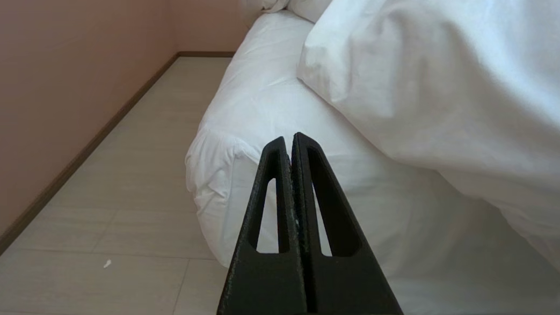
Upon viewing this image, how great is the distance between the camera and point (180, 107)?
1876 mm

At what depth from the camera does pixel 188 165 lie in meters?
0.52

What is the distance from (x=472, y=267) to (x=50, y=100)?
1.35 meters

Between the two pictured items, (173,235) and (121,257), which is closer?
(121,257)

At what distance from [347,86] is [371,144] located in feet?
0.27

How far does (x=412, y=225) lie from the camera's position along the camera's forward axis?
0.48m

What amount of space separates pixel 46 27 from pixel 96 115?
430 millimetres

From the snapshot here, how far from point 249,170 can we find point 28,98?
1014 millimetres

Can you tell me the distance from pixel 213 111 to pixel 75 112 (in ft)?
3.58

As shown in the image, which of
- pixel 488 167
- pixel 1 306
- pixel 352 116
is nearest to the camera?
pixel 488 167

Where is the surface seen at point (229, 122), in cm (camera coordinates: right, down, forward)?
(-7.3, -5.0, 49.8)

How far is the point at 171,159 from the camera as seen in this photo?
1434 mm

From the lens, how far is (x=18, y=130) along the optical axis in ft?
3.45

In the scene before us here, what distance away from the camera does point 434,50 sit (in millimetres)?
350

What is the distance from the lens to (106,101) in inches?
62.44

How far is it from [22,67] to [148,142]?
1.894 feet

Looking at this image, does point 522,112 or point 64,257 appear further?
point 64,257

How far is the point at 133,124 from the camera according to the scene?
1.69 m

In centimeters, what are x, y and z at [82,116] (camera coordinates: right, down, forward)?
(-82.1, -17.0, 140.1)

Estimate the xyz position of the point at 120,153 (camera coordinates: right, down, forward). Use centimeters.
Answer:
(-68.7, -1.8, 145.9)

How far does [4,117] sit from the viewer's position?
3.240 ft

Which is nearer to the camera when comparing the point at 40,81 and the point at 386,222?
the point at 386,222

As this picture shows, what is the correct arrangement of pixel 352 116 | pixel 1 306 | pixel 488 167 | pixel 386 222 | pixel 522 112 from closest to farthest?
pixel 522 112 → pixel 488 167 → pixel 352 116 → pixel 386 222 → pixel 1 306
